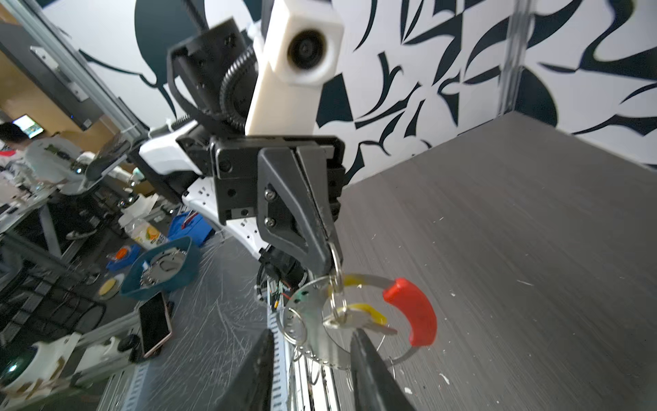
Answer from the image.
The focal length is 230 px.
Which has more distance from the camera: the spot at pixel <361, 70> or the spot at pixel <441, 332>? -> the spot at pixel <361, 70>
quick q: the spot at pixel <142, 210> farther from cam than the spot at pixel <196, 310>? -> yes
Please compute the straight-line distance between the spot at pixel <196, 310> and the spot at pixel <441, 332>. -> around 59.4 cm
